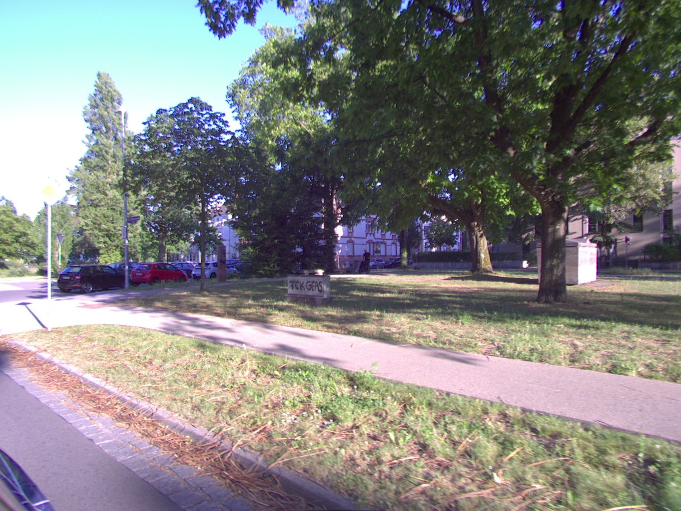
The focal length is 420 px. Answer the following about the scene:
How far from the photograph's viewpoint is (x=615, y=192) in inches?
328

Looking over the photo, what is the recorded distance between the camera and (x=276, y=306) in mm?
10426

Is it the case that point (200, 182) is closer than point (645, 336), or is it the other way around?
point (645, 336)

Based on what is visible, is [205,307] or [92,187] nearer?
[205,307]

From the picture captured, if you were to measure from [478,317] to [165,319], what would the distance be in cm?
672

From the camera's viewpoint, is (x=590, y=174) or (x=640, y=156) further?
(x=590, y=174)

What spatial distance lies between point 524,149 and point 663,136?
142 inches

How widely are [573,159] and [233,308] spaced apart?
8.60 meters

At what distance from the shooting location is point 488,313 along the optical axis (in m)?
8.49

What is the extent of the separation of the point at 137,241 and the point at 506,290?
41.3 metres

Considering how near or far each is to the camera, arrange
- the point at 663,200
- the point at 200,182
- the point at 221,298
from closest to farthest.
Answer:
the point at 221,298 < the point at 200,182 < the point at 663,200

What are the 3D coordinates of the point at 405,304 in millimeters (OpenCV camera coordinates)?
(1561, 1143, 10237)

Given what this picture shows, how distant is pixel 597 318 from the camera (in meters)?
7.50

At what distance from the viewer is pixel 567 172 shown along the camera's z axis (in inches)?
343

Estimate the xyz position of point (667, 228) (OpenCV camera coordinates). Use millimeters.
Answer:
(36809, -2983, 47532)

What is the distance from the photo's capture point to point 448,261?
4963 cm

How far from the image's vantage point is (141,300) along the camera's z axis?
13.5 meters

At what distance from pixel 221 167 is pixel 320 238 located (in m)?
15.2

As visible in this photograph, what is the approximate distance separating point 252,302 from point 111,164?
131ft

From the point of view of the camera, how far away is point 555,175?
825 centimetres

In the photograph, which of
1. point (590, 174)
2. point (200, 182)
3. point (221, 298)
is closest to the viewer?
point (590, 174)

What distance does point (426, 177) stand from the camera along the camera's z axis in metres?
11.3

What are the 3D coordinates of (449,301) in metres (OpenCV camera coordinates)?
(2.66, 1.09, 10.35)
